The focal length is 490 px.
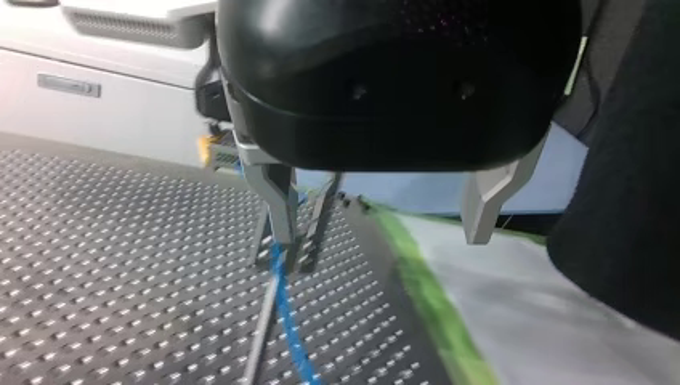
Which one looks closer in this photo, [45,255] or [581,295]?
[45,255]

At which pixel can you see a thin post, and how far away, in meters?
(262, 323), 0.241 meters

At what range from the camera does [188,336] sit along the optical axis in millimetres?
329

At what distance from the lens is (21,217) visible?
419mm

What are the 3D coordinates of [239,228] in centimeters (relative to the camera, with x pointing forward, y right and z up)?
(51.3, -11.1, -2.2)

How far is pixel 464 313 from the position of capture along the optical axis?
1.534 feet

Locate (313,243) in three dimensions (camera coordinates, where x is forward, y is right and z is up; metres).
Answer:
(0.228, -0.015, -0.017)

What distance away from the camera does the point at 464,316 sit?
18.22 inches

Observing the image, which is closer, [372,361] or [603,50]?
[372,361]

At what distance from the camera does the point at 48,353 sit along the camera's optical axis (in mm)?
283

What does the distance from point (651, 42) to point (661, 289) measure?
1.068ft

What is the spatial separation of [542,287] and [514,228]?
238 millimetres

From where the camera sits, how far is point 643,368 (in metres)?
0.49

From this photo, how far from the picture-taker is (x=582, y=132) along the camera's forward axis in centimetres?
103.9

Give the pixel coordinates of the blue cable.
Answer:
(289, 329)

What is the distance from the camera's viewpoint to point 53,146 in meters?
0.59

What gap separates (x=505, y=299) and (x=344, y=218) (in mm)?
215

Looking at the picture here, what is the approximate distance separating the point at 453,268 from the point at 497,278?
2.43 inches

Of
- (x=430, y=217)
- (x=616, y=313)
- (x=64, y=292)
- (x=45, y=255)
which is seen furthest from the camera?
(x=430, y=217)
